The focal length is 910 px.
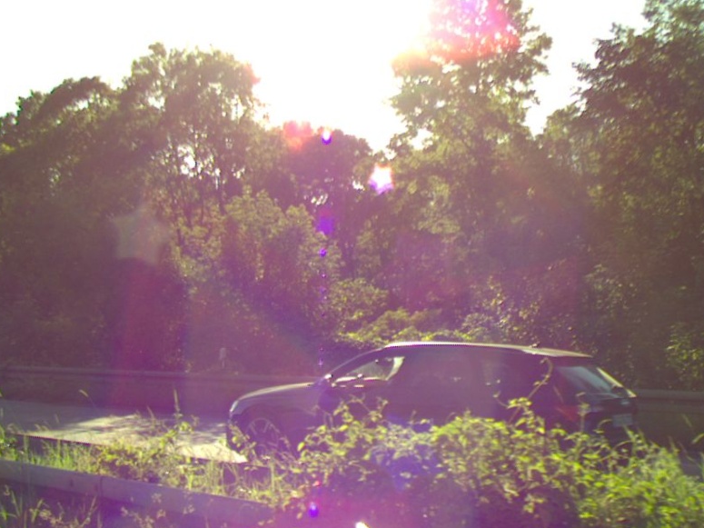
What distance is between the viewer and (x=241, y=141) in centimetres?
5504

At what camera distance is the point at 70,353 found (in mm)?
28497

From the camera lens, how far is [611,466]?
25.5 ft

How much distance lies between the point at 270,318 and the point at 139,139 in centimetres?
2625

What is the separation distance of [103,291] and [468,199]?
1970 centimetres

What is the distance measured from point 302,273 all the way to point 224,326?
2.75 metres

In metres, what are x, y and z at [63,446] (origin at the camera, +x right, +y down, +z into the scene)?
(-4.06, 2.50, 12.42)

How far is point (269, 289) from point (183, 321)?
2531mm

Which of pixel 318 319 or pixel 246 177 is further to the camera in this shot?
pixel 246 177

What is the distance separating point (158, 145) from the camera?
5283 centimetres

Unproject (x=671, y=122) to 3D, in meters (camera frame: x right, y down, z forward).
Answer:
(9.91, -4.24, 28.99)

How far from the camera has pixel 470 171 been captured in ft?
142

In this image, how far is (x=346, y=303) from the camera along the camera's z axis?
26756 millimetres

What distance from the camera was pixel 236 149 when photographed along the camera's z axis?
5510 cm

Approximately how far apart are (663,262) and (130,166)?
38.4 metres

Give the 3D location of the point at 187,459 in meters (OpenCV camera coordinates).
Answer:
(-2.06, 2.36, 11.10)

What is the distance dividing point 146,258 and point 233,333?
12.1 ft

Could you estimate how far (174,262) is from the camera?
85.8ft

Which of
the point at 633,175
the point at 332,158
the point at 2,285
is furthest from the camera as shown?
the point at 332,158

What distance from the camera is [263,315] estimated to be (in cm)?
2530

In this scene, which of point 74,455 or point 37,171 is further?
point 37,171

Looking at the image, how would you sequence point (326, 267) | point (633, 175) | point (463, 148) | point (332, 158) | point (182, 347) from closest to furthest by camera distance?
point (182, 347) → point (326, 267) → point (633, 175) → point (463, 148) → point (332, 158)

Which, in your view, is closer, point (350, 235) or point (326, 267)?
point (326, 267)
